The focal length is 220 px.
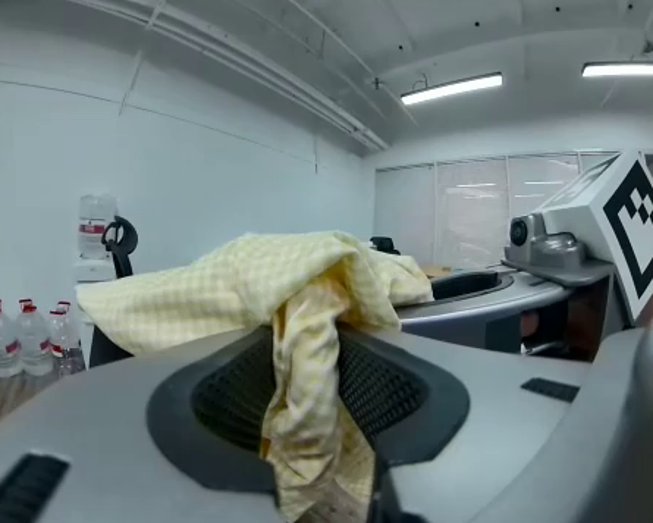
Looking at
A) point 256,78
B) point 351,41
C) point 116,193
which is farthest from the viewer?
point 351,41

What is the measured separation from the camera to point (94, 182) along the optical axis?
1080 millimetres

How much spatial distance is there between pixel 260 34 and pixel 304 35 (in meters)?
0.577

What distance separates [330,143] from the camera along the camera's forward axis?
3.157 meters

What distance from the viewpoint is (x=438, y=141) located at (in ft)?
9.962

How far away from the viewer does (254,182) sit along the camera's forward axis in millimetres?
2242

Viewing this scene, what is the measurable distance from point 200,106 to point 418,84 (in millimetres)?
3231

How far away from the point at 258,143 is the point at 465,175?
2.946 metres

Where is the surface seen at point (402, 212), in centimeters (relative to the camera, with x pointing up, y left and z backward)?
(78.7, -128.6, -357.3)

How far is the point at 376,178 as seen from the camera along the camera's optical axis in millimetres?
3789

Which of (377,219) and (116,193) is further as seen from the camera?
(377,219)

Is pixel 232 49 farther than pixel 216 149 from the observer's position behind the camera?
No

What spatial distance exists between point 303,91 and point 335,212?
1.802 meters

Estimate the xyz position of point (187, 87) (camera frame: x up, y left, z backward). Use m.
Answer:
(1.621, 1.319, -1.436)

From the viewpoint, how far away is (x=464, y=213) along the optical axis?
2983 millimetres

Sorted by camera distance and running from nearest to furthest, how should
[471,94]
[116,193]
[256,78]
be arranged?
[116,193] → [256,78] → [471,94]

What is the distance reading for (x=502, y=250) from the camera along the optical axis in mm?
2721

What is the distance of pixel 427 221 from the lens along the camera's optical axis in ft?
10.951

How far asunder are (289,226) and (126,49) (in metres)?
2.595

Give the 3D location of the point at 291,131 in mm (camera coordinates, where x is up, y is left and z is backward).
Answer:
(1687, 438, -2529)

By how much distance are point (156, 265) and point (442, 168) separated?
3.889 meters

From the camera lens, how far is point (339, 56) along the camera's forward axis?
90.22 inches

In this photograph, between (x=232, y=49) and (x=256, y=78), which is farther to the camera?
(x=256, y=78)
